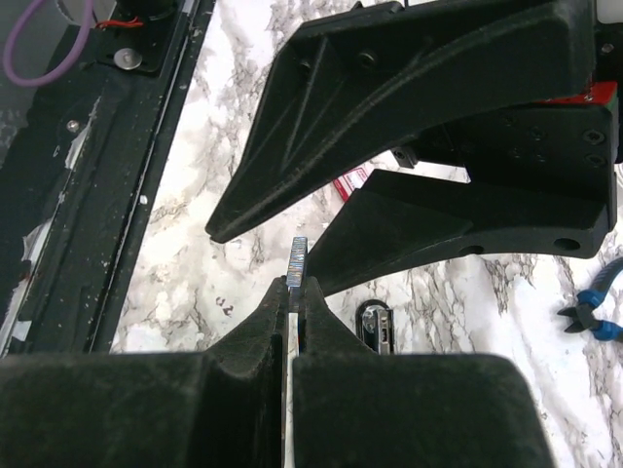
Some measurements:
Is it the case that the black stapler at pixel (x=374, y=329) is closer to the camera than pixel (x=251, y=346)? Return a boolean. false
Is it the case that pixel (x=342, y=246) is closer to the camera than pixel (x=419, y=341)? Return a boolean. true
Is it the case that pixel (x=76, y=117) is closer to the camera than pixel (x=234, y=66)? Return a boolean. true
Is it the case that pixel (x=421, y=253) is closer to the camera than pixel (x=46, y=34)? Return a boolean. true
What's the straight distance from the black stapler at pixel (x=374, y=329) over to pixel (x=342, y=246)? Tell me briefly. ~20.6 centimeters
